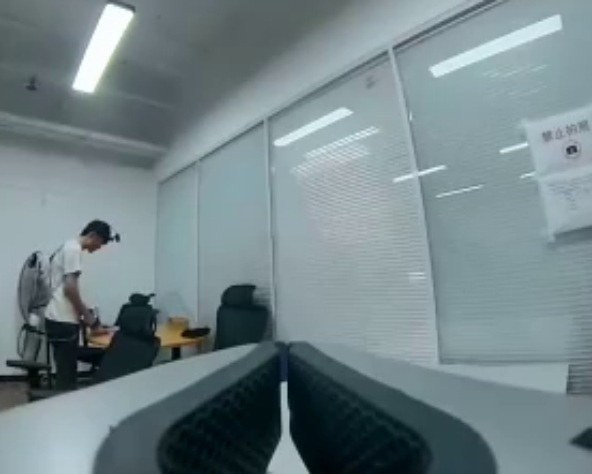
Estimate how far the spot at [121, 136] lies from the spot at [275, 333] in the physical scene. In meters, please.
approx. 2.66m
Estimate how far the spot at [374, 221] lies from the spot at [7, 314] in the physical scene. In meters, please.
approx. 3.27m
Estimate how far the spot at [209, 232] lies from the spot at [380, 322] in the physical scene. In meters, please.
approx. 1.60m
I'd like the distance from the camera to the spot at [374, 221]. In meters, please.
approx. 1.55m
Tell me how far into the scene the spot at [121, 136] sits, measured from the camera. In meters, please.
approx. 3.11m
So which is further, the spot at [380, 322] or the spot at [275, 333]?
the spot at [275, 333]
